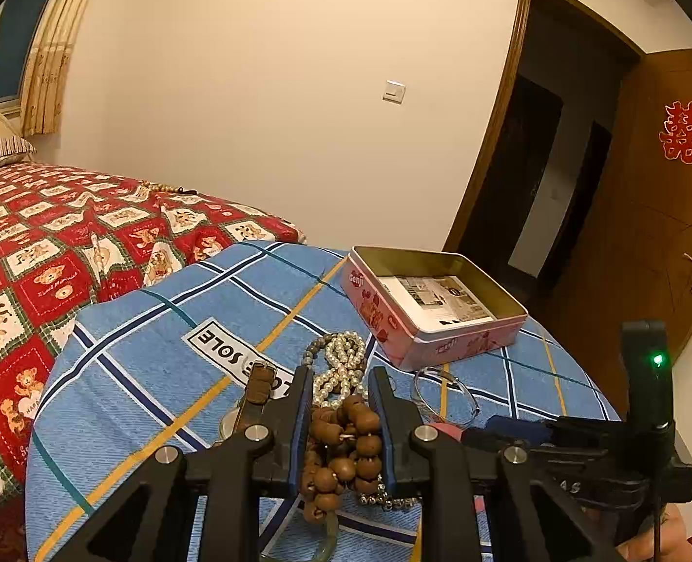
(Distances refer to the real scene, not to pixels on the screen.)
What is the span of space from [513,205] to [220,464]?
125.66 inches

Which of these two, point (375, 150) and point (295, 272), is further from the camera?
point (375, 150)

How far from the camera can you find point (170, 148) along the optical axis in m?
1.412

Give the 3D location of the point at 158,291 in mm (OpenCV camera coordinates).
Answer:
(-162, 7, 223)

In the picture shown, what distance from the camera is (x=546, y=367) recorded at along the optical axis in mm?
309

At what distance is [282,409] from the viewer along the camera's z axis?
0.088 meters

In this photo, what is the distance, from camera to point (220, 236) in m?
0.411

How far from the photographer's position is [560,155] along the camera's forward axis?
2281mm

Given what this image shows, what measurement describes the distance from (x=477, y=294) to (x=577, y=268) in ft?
4.653

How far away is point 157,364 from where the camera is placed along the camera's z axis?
0.548ft

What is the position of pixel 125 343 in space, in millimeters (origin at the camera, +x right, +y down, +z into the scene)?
(-153, 41, 164)

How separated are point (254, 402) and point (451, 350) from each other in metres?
0.191

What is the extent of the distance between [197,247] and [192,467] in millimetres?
353

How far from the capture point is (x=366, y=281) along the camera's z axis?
12.02 inches

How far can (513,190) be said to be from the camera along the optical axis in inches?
100.74

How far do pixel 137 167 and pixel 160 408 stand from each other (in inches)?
78.82

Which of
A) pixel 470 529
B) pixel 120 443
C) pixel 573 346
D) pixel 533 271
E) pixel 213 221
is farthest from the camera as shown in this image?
pixel 533 271

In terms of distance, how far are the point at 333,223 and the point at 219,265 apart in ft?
3.883

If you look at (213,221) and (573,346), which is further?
(573,346)

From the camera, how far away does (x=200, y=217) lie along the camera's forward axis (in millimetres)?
422

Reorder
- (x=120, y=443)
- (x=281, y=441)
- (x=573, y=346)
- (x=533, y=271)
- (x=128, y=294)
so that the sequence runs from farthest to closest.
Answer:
(x=533, y=271)
(x=573, y=346)
(x=128, y=294)
(x=120, y=443)
(x=281, y=441)

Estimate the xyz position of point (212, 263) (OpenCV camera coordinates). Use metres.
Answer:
(-0.140, -0.020, 0.294)

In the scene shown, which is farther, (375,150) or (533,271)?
(533,271)
